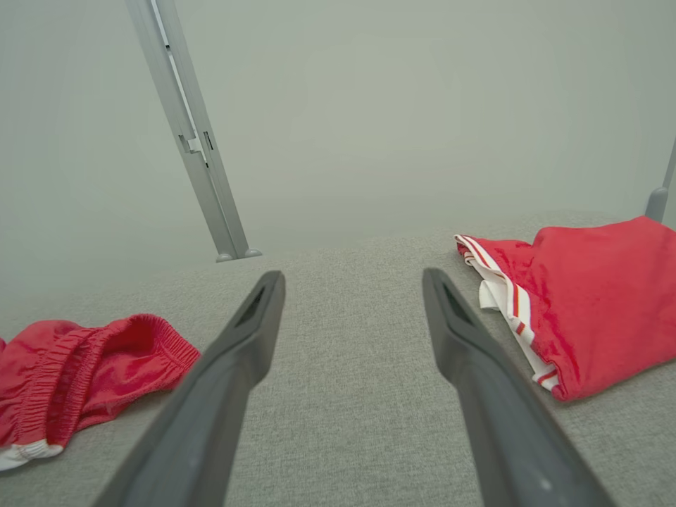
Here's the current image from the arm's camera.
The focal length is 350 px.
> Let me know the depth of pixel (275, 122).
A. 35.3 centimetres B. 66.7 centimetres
B.
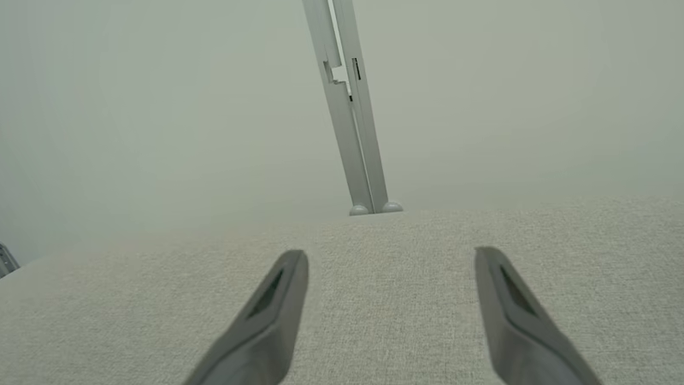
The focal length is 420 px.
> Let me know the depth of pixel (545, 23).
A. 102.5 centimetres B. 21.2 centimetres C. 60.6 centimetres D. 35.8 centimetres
C.
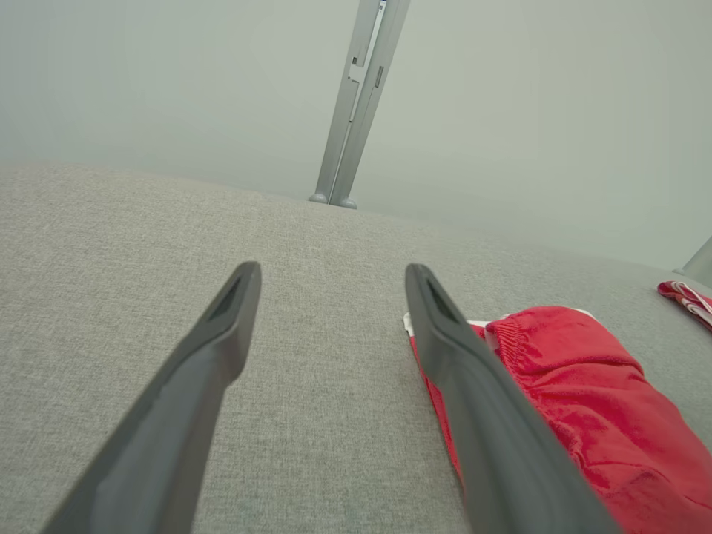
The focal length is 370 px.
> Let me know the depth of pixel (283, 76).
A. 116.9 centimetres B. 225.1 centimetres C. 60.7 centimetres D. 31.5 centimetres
C.
